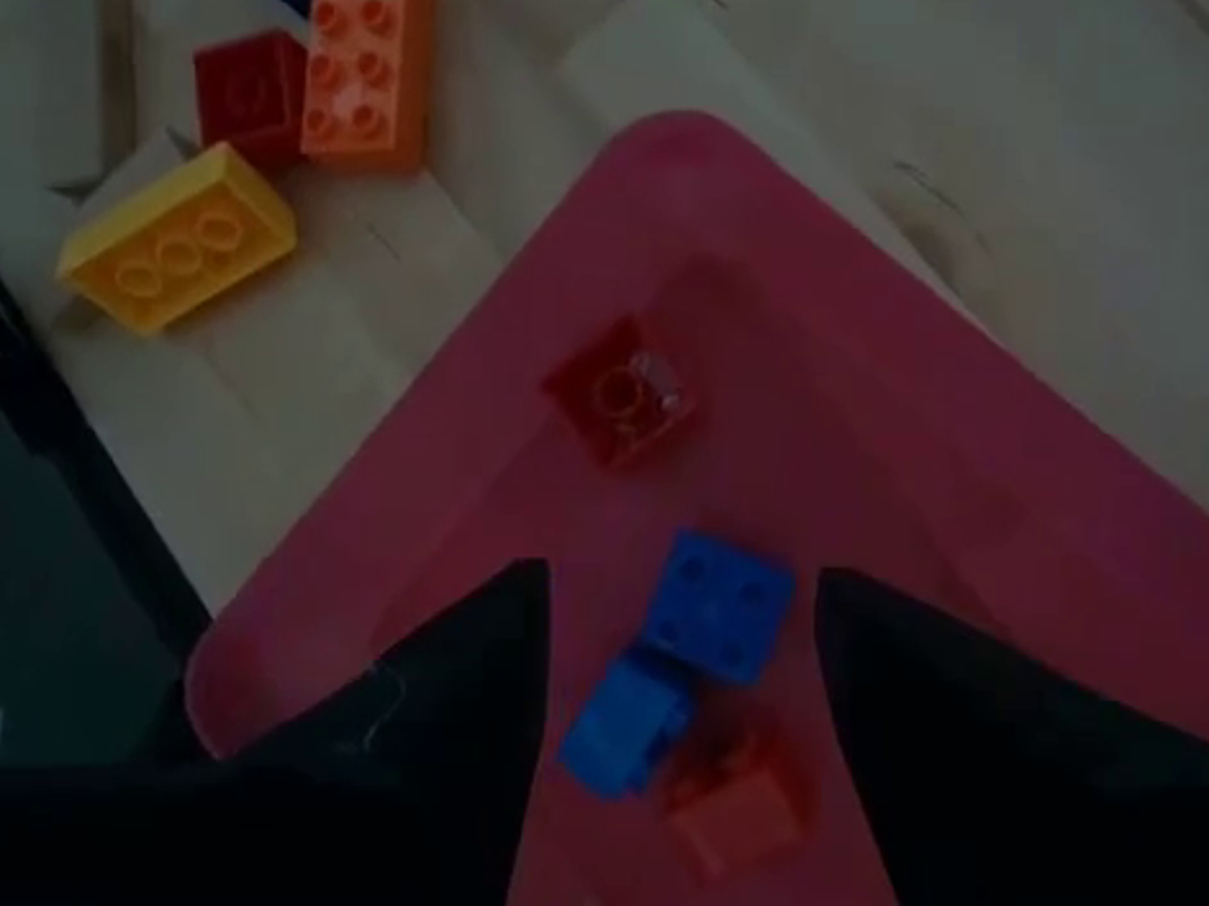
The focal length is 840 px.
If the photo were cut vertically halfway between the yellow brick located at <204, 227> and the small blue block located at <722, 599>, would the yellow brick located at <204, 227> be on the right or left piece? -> left
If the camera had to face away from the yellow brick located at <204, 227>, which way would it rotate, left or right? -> right
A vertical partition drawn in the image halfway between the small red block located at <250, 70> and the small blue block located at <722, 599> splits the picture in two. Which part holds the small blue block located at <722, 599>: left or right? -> right
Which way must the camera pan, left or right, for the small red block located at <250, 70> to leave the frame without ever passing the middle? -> right
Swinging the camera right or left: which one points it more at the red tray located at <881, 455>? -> right
